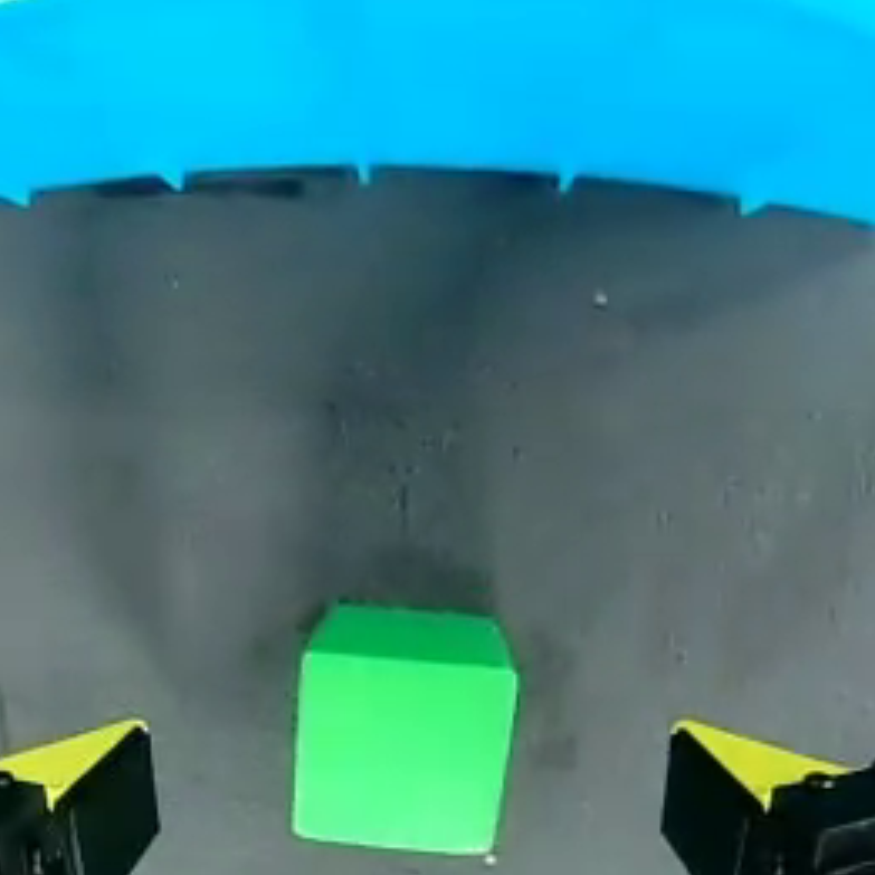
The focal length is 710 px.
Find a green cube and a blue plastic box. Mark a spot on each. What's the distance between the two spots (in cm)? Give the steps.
Green cube: at (400, 732), depth: about 9.2 cm
Blue plastic box: at (410, 28), depth: about 6.5 cm
Difference in the image plane: about 8.2 cm
Depth difference = 9.2 - 6.5 = 2.7 cm
Straight-line distance = sqrt(difference in the image plane^2 + depth difference^2) = sqrt(8.2^2 + 2.7^2) = 8.6 cm
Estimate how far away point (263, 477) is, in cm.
12.0
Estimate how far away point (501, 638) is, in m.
0.109
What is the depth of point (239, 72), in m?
0.074
